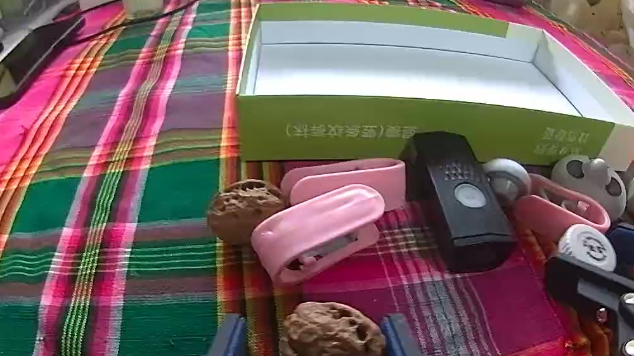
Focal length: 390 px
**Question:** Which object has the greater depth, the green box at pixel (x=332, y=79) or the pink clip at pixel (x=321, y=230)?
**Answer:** the green box

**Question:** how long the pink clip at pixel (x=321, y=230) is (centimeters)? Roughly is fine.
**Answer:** 5 centimeters

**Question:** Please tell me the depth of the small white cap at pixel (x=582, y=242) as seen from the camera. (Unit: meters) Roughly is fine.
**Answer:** 0.13 meters

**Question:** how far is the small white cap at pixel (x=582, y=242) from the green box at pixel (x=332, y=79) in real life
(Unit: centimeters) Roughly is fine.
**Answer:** 18 centimeters

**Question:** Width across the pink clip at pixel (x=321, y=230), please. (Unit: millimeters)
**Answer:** 25 millimeters

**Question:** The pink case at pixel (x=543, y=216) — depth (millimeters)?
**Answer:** 151 millimeters

